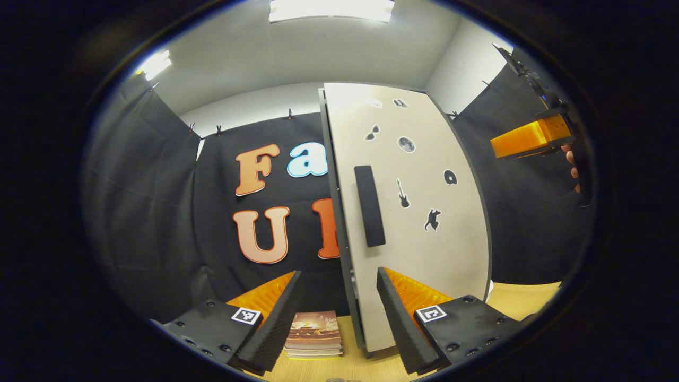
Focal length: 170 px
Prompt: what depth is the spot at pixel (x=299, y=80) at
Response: 0.869 m

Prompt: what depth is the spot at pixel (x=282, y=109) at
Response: 0.792 m

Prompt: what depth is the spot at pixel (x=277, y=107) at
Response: 0.789 m

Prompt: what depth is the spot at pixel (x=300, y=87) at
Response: 0.828 m

